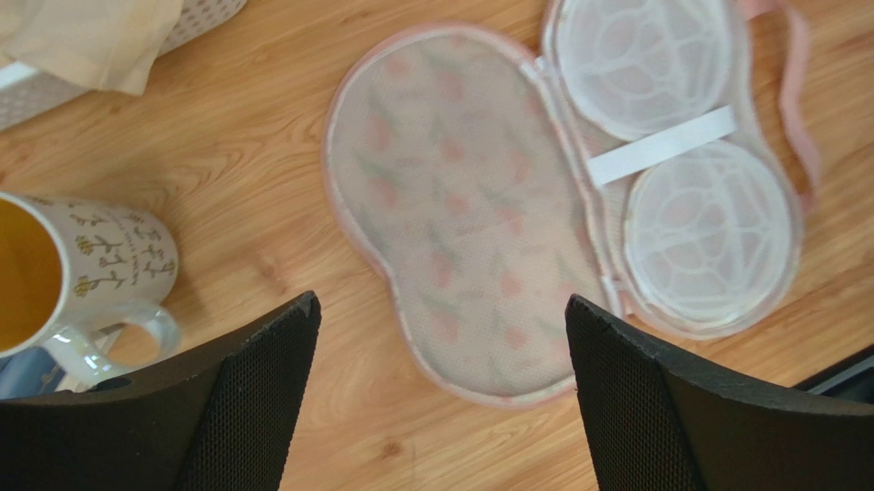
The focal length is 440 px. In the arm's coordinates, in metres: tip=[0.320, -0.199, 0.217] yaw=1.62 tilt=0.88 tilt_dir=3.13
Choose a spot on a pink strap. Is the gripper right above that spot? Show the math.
Pink strap: pixel (790, 91)
Spot straight below the gripper: (422, 274)
Error right in the image ≈ 0.320 m
Error up in the image ≈ 0.163 m
Image right, in the arm's axes = (cos(yaw), sin(yaw)) = (cos(1.62), sin(1.62)) = (-0.049, 0.999)
Image up, in the arm's axes = (-sin(yaw), cos(yaw)) = (-0.999, -0.049)
Move = error right · image right + error up · image up = 0.320 · (-0.049, 0.999) + 0.163 · (-0.999, -0.049) = (-0.179, 0.312) m
Target = tip + move = (0.320, -0.199) + (-0.179, 0.312) = (0.141, 0.113) m
Distance to move = √((-0.179)² + 0.312²) = 0.360 m
Lined up (within 0.02 m)? 0.360 ≥ 0.02, so no
